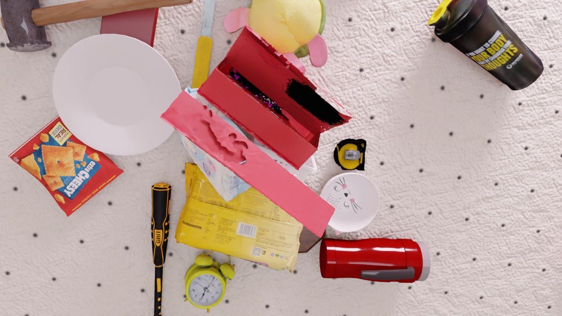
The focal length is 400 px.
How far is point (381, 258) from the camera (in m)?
0.732
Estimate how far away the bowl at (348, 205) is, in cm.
77.4
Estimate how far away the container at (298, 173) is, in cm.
73.6
